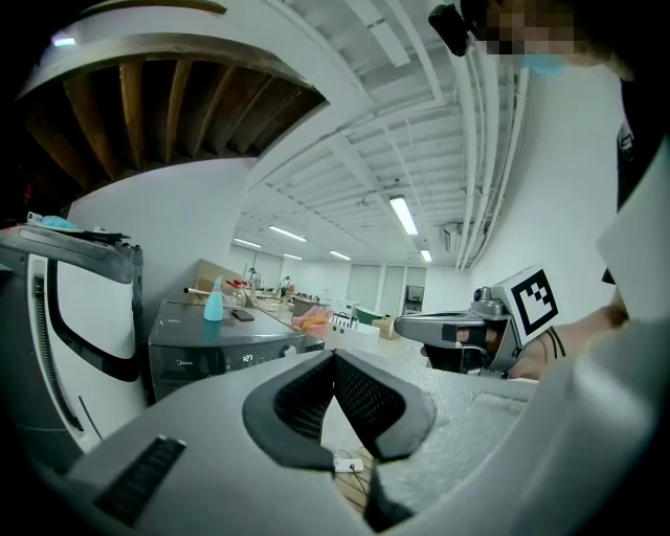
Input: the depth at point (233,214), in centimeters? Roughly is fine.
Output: 178 cm
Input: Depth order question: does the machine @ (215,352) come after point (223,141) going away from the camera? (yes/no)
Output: no
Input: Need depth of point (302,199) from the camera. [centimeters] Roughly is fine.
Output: 301 cm
